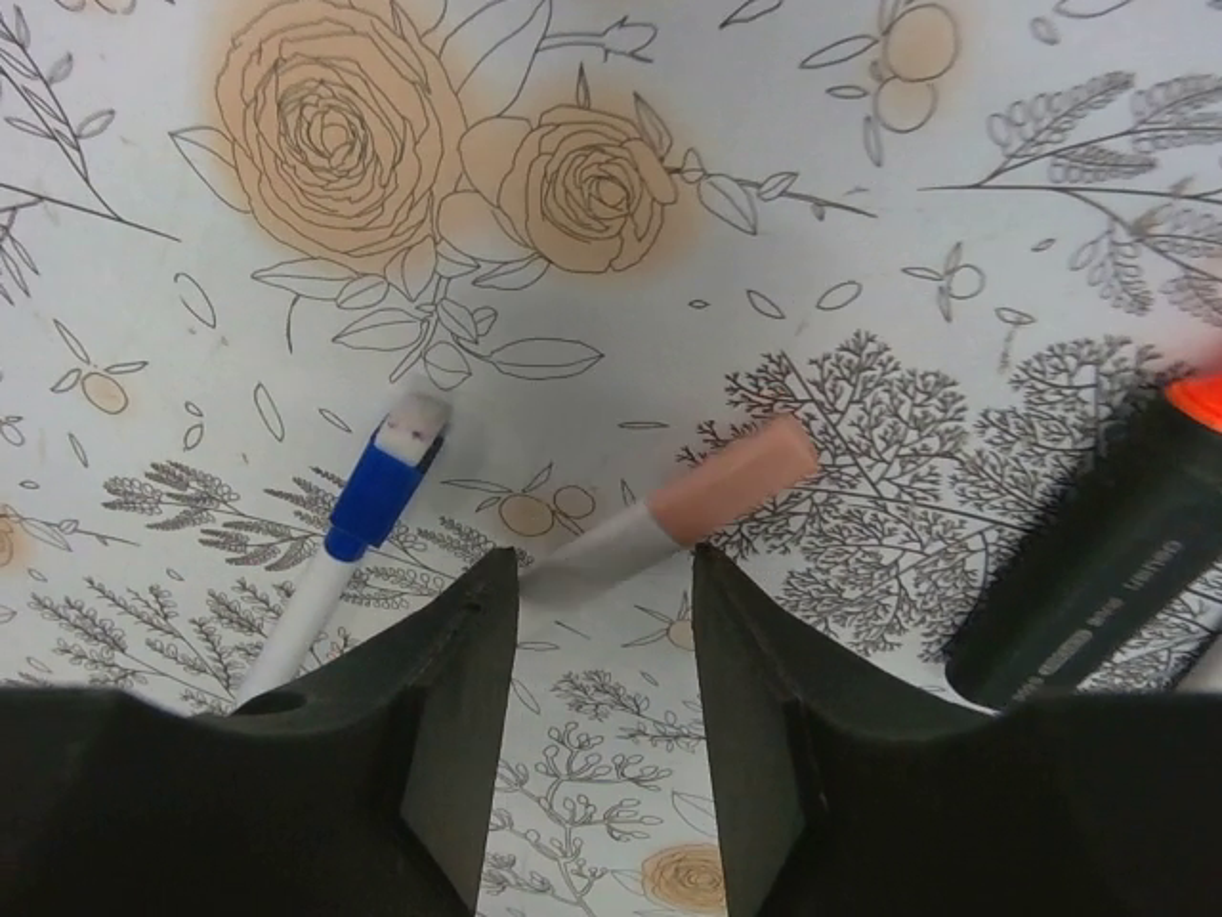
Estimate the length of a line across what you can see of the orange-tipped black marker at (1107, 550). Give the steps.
True size ≈ 2.5 cm
Edge pixels: (1061, 509), (1168, 605)
Apparent size = √((1168 − 1061)² + (605 − 509)²) = 144 px
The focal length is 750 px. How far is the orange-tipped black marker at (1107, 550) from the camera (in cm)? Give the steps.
Depth = focal length × true size / apparent size = 750 × 2.5 / 144 = 13.0 cm
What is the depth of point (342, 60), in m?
0.113
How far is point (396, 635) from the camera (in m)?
0.097
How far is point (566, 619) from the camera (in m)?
0.172
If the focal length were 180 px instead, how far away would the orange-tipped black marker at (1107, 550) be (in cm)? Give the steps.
Depth = focal length × true size / apparent size = 180 × 2.5 / 144 = 3.1 cm
